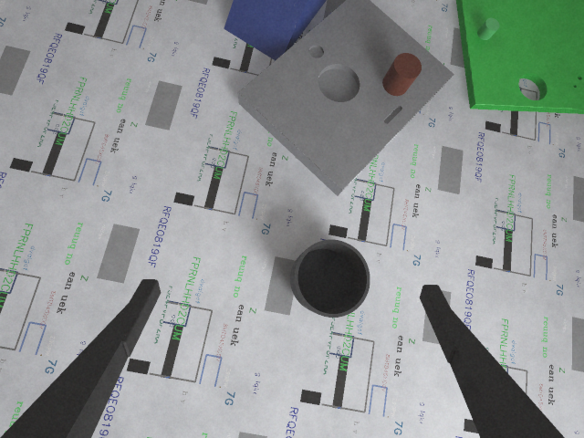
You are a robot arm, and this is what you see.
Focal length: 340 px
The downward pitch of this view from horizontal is 77 deg.
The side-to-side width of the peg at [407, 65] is 2.9 centimeters.
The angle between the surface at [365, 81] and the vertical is 90 deg.
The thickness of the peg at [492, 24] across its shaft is 1.7 centimeters.
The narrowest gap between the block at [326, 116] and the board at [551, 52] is 3.0 centimeters.
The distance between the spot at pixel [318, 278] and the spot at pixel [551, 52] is 40.9 centimeters.
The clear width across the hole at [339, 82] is 4.6 centimeters.
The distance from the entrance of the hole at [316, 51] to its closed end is 0.4 centimeters.
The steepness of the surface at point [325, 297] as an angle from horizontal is 0 deg.
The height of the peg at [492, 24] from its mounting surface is 1.6 centimeters.
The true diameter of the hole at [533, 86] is 3.7 centimeters.
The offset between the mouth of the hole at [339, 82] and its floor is 0.8 centimeters.
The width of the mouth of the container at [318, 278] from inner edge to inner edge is 6.2 centimeters.
